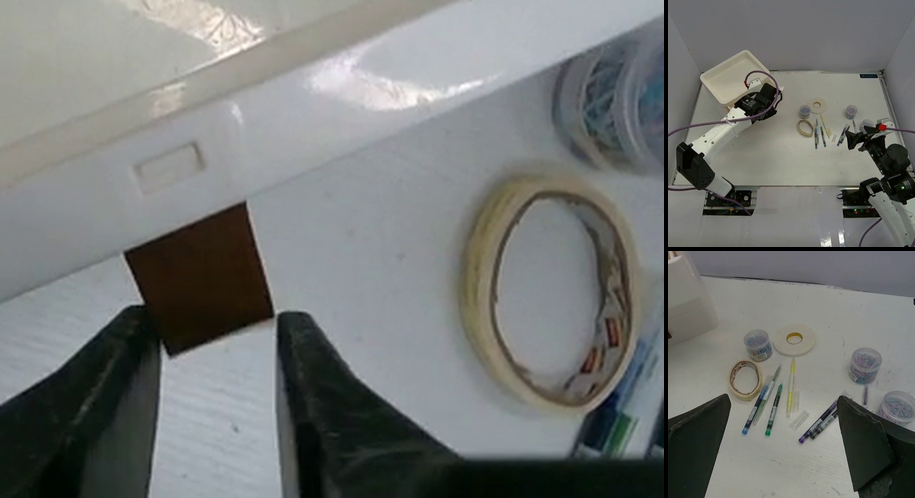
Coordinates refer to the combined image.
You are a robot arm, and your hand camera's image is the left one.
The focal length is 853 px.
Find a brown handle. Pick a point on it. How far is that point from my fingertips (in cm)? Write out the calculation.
Where the fingertips would meet: at (216, 327), depth: about 14.9 cm
Brown handle: at (198, 280), depth: about 13.3 cm
Ahead = object depth - fingertip depth = 13.3 - 14.9 = -1.6 cm
Right of the fingertips: about -0.2 cm
Down from the fingertips: about -0.9 cm
Distance = sqrt(ahead^2 + right^2 + down^2) = sqrt((-1.6)^2 + (-0.2)^2 + (-0.9)^2) = 1.8 cm
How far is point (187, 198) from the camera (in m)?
0.112
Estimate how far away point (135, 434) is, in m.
0.122
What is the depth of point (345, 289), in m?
0.356
